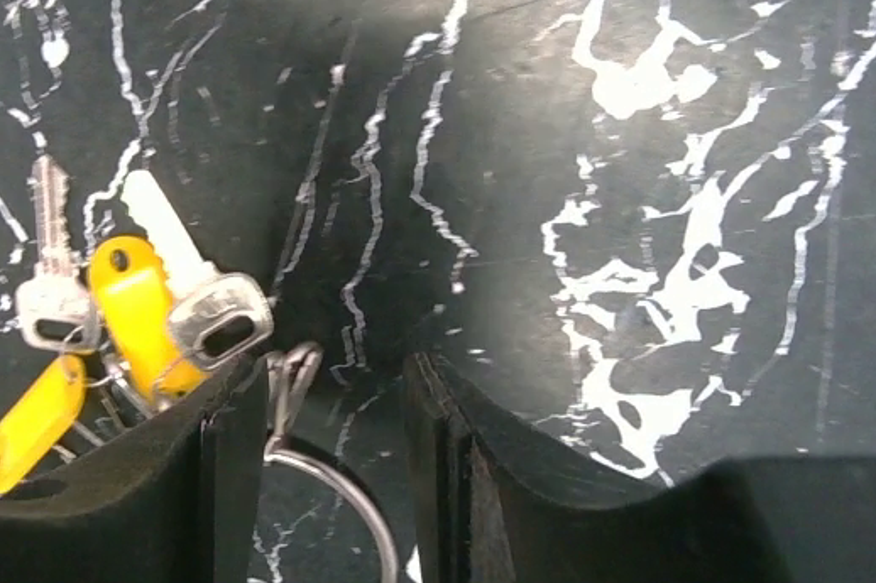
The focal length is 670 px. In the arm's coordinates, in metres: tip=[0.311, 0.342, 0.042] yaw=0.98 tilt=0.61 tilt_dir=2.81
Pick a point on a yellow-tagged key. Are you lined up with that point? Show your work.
Yellow-tagged key: at (49, 406)
Where the gripper would land, going straight down: (331, 315)
Offset right in the image ≈ -0.074 m
Offset up in the image ≈ -0.026 m
Image right, in the arm's axes = (cos(yaw), sin(yaw)) = (cos(0.98), sin(0.98)) = (0.557, 0.830)
Image up, in the arm's axes = (-sin(yaw), cos(yaw)) = (-0.830, 0.557)
Move = offset right · image right + offset up · image up = -0.074 · (0.557, 0.830) + (-0.026) · (-0.830, 0.557) = (-0.020, -0.076) m
Goal = tip + move = (0.311, 0.342) + (-0.020, -0.076) = (0.291, 0.266) m
Distance to move = √((-0.020)² + (-0.076)²) = 0.079 m
Lined up (within 0.02 m)? 0.079 ≥ 0.02, so no
